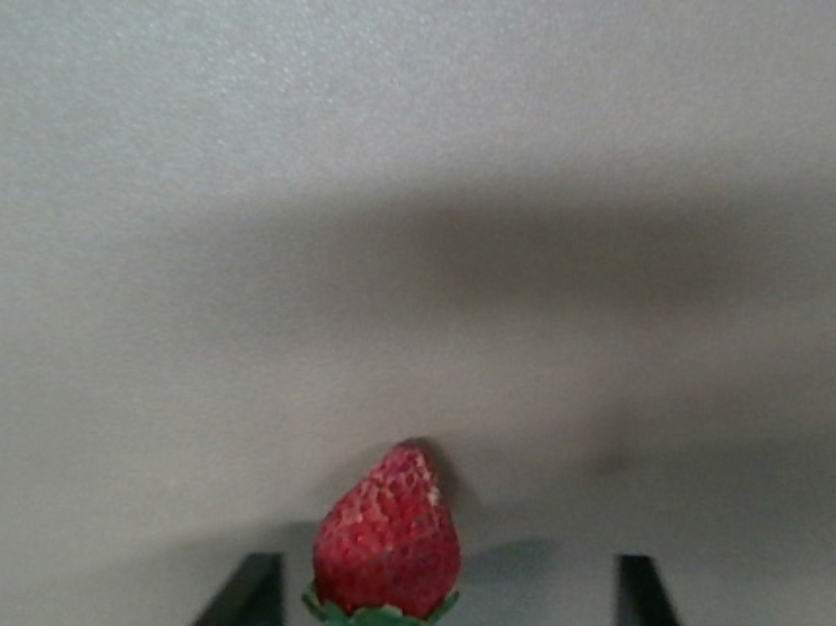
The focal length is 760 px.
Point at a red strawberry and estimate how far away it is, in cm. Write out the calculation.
Pixel: (387, 543)
Edges: (320, 527), (458, 548)
Apparent span = √((458 − 320)² + (548 − 527)²) = 140 px
Actual span ≈ 2.8 cm
Distance = focal length × actual span ÷ apparent span = 760 × 2.8 ÷ 140 = 15.2 cm
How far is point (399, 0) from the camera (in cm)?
14.0
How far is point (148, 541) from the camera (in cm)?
16.3
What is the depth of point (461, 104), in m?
0.144
